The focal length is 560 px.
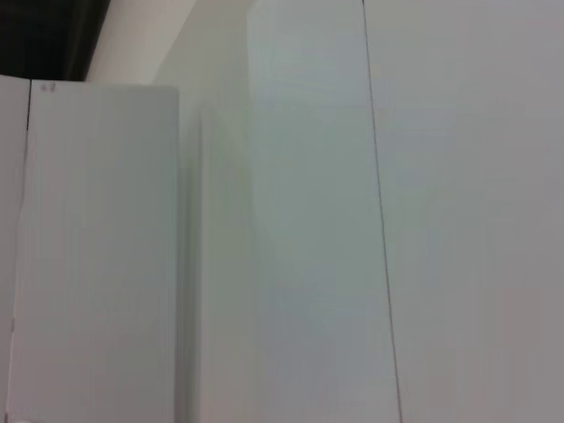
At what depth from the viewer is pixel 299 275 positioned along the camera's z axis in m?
0.833

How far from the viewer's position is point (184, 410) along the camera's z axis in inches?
50.45

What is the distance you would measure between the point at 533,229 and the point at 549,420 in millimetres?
152

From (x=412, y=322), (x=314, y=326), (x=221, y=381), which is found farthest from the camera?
(x=221, y=381)

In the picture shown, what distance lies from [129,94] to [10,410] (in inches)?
30.40

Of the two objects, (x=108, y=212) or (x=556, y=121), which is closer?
(x=556, y=121)

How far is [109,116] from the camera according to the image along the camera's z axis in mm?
1408

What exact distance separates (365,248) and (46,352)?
85.9 cm

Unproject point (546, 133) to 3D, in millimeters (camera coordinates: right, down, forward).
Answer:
(216, -64, 465)

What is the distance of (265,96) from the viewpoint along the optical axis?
0.989 m

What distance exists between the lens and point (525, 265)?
0.476 m

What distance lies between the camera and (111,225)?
52.71 inches

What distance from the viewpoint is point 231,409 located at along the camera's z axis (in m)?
1.032

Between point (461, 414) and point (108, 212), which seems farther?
point (108, 212)

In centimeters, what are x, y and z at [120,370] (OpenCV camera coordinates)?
(-35.7, 35.3, 126.3)

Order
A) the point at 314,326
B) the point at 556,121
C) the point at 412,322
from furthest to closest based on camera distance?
1. the point at 314,326
2. the point at 412,322
3. the point at 556,121

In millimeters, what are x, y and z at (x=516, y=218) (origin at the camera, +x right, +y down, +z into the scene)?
(201, 6, 486)

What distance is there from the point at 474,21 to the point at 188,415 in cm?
103.0

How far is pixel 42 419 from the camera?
1197mm

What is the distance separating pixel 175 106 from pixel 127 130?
0.135 m

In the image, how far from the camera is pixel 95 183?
135.6cm

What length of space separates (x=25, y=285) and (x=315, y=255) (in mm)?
773
